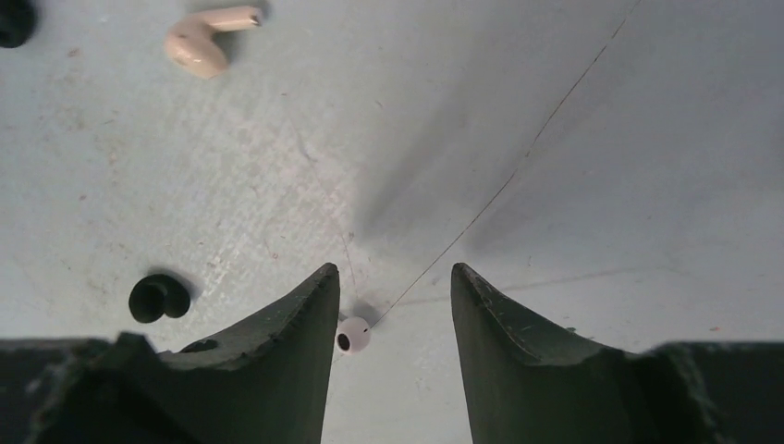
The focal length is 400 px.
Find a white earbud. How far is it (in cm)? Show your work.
Position in the image: (352, 334)
Opposite edges: (352, 316), (352, 353)
Size in the image = 353 - 316 = 37 px
True size ≈ 1.6 cm
Distance = focal length × true size / size in the image = 400 × 1.6 / 37 = 17.3 cm
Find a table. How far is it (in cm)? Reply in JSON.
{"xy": [601, 139], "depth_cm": 12.6}
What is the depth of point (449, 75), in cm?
12.3
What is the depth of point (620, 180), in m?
0.132
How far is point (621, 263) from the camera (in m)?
0.148
